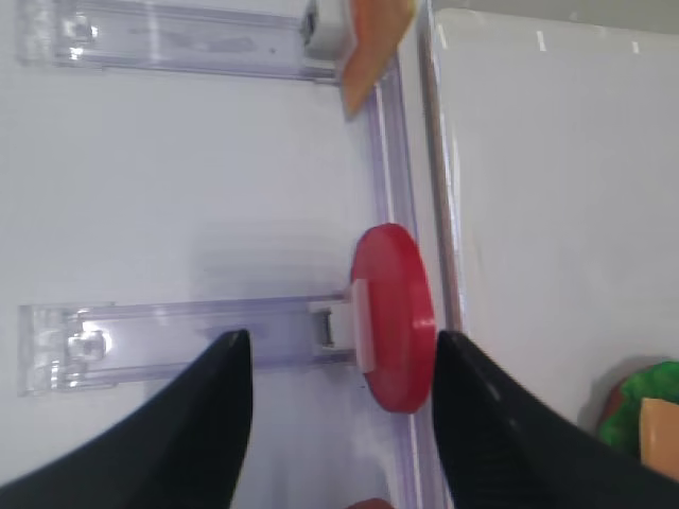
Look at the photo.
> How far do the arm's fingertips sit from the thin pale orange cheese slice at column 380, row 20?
around 5.9 inches
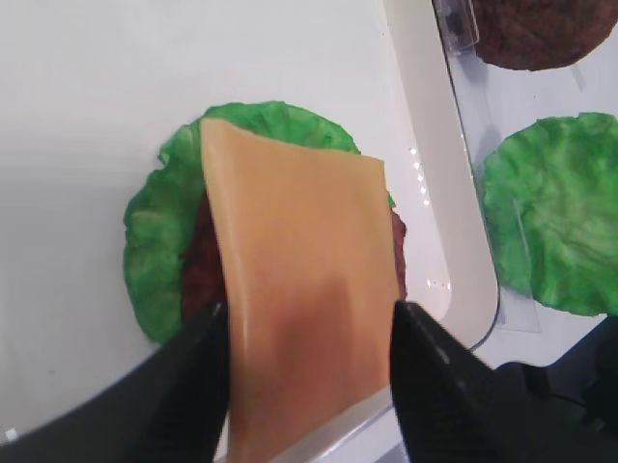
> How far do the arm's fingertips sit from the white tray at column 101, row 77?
around 4.6 inches
